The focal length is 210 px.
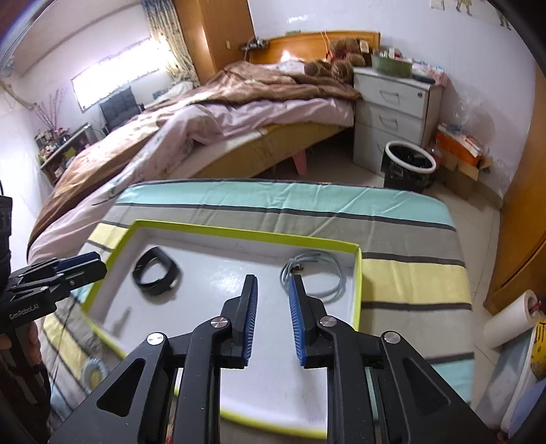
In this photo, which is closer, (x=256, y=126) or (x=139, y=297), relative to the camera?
(x=139, y=297)

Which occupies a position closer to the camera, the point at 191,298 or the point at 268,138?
the point at 191,298

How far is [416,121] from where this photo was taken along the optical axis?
683 mm

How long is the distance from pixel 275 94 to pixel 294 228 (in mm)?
840

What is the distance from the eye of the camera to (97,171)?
587 mm

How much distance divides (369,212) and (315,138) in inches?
31.62

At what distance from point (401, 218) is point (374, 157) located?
980mm

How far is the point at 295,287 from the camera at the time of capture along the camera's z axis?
105 mm

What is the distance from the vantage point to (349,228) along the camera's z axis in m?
0.22

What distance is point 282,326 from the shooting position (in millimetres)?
164

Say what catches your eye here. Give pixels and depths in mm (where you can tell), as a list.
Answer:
- black wristband (155, 275)
- bed (205, 130): 654 mm
- paper roll (508, 318)
- coiled grey necklace (316, 277)
- black bin (408, 169): 663 mm
- pale blue toothed ring (91, 371)

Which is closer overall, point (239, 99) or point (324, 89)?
point (239, 99)

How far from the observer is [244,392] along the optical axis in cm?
12.9

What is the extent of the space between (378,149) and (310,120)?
433 millimetres

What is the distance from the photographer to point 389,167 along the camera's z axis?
29.31 inches

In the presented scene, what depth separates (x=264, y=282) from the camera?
0.637 feet

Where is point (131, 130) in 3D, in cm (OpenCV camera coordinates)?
(-96.6, -68.5, 109.9)

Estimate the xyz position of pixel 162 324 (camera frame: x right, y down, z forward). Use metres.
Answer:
(-0.109, 0.096, 0.176)
